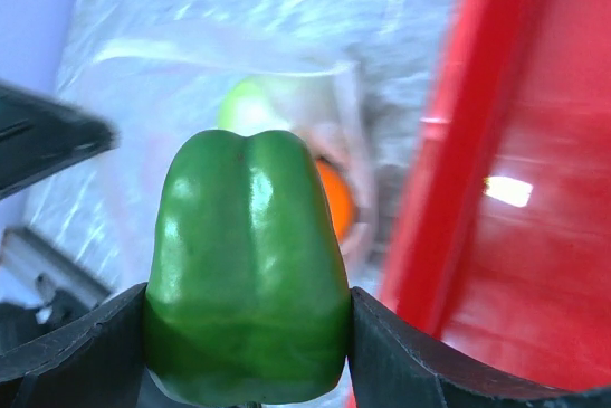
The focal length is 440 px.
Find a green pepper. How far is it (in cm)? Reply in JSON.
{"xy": [247, 302], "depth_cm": 12.1}
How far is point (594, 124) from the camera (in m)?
0.267
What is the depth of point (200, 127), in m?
0.472
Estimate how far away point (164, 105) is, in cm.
51.1
